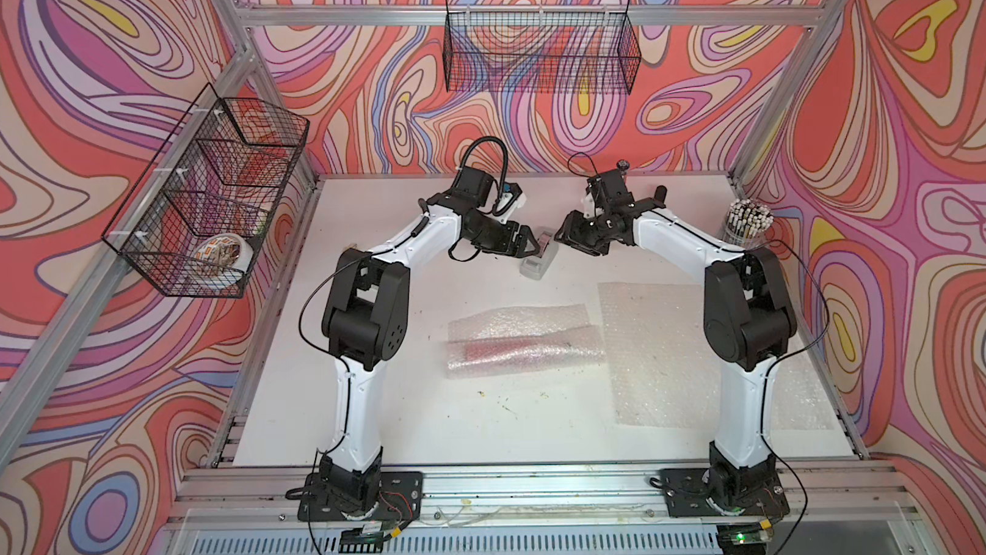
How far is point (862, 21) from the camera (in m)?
0.83
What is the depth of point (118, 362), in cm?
65.3
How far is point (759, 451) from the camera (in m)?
0.64
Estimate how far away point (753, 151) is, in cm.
119.1
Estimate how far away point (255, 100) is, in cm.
83.3
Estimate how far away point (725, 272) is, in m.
0.55
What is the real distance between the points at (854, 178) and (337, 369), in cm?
96.3
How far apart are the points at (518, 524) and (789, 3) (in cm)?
111.0
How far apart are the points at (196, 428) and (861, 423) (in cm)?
123.6
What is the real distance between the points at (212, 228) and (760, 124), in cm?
122.3
